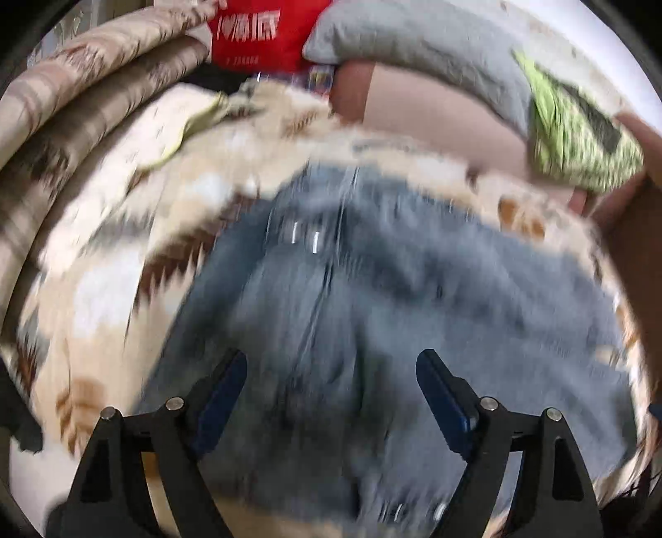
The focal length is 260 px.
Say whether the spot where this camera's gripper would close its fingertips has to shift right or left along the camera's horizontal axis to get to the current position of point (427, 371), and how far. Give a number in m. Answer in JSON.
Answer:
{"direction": "right", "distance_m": 0.040}

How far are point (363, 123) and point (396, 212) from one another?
0.443 m

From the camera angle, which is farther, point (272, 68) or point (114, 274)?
point (272, 68)

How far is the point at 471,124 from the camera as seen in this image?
0.444 meters

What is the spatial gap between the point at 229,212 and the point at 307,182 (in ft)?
0.313

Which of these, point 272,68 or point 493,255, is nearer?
point 493,255

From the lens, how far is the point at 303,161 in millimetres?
328

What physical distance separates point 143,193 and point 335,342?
306 millimetres

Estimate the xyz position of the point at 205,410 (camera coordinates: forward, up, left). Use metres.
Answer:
(0.064, -0.039, 0.038)

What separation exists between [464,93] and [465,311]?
555mm

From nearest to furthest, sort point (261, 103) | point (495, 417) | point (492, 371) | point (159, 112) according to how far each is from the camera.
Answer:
point (495, 417), point (492, 371), point (159, 112), point (261, 103)

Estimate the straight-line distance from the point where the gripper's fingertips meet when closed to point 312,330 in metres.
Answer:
0.023

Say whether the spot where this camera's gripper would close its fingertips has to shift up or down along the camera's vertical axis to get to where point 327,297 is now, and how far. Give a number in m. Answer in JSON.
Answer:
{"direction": "up", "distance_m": 0.026}

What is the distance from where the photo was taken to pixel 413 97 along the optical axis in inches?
17.62

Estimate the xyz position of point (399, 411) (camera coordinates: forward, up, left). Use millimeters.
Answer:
(134, -76, -41)

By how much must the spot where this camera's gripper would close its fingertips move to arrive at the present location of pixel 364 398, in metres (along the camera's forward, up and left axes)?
(0.005, -0.031, -0.020)

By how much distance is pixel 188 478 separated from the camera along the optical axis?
1.54 inches

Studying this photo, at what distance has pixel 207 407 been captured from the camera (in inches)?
2.59

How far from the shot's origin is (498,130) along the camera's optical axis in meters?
0.428

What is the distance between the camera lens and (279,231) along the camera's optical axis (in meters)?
0.207

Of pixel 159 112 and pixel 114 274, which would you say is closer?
pixel 114 274

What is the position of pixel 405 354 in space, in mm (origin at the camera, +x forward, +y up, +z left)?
(153, -45, -48)

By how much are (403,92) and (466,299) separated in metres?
0.517

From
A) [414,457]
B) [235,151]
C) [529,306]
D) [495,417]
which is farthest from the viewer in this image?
[235,151]

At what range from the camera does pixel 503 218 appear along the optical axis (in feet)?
1.102

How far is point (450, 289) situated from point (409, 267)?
4.5 centimetres

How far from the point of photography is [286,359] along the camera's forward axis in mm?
141
